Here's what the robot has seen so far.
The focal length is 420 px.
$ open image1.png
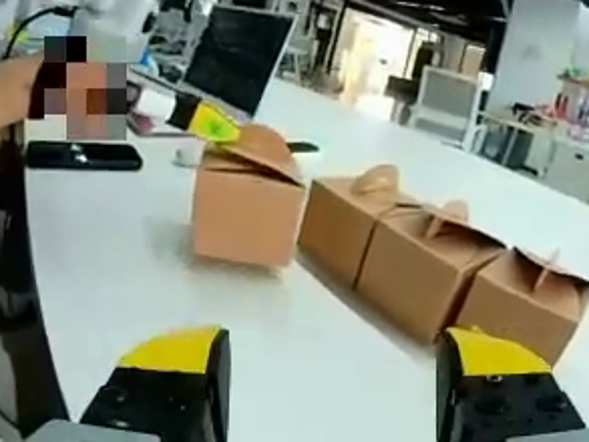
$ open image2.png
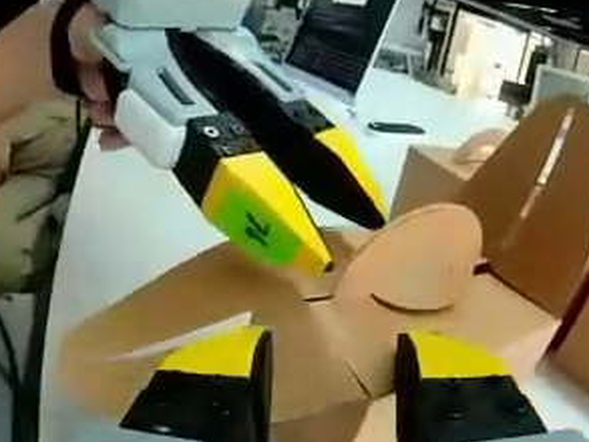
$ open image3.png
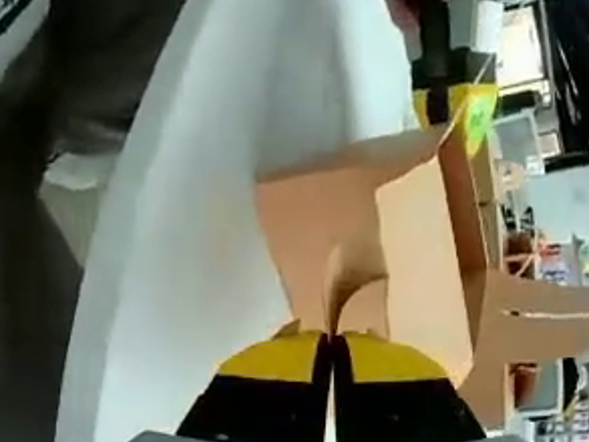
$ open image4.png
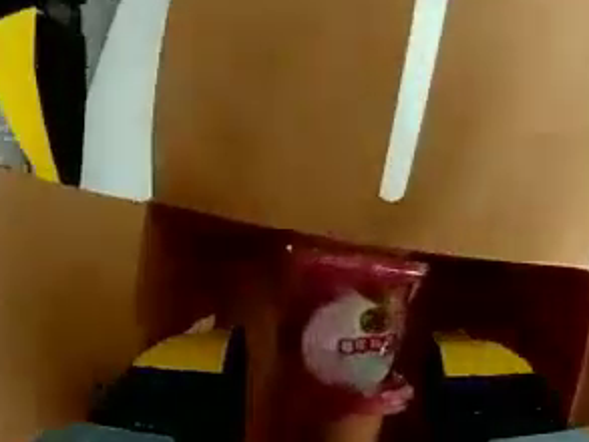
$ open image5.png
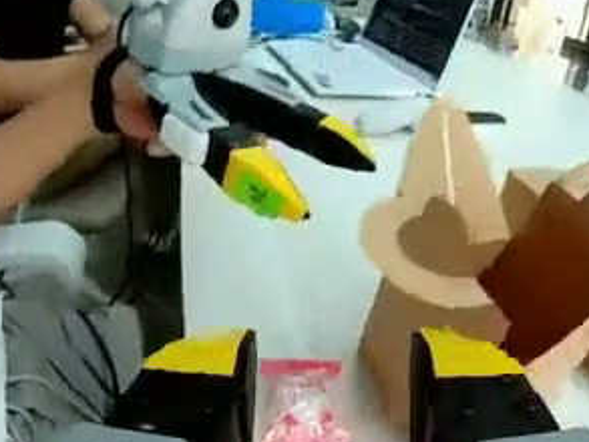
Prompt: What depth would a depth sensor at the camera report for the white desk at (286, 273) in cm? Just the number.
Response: 33.3

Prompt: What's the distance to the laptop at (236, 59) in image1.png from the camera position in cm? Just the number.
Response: 89.5

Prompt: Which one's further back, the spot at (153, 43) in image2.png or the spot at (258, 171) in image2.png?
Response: spot at (153, 43) in image2.png

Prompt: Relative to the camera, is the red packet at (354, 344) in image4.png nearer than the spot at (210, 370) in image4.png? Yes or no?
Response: No

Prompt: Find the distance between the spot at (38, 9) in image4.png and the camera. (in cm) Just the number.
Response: 8.1

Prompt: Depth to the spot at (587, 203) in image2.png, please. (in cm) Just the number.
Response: 14.2

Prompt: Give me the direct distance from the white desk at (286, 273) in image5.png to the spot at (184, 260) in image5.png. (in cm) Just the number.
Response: 8.2

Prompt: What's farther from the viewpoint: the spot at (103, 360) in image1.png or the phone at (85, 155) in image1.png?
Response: phone at (85, 155) in image1.png

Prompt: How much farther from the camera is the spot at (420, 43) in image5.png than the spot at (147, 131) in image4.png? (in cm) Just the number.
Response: 59.2

